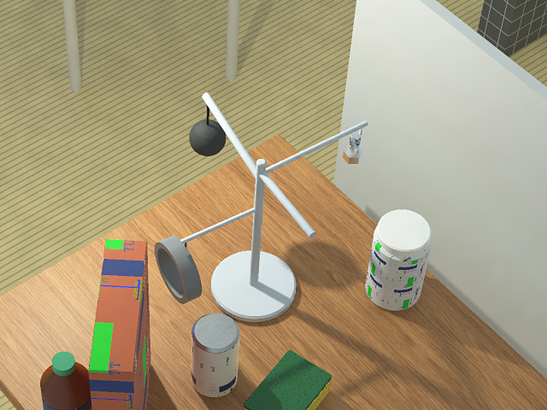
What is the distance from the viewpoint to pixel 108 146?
10.856 feet

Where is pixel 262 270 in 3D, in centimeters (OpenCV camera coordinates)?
(-1.6, 9.9, 213.2)

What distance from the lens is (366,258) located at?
2.174 m

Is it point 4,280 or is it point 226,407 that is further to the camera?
point 4,280

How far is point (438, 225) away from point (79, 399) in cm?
78.5

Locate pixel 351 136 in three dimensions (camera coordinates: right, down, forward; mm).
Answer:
(110, -97, 1989)

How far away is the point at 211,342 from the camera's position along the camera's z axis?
1914 millimetres

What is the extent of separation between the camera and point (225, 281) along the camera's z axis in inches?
83.25

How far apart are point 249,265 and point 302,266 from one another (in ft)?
0.274

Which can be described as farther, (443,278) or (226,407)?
(443,278)

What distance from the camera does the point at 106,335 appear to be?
171.5 centimetres

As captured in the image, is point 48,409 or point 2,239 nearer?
point 48,409

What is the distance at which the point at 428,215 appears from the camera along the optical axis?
7.848ft

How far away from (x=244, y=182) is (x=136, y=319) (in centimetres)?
57.0

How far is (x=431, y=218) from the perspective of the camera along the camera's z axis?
239.0 cm

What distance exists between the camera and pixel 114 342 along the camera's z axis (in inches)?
67.29

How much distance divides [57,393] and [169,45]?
71.33 inches

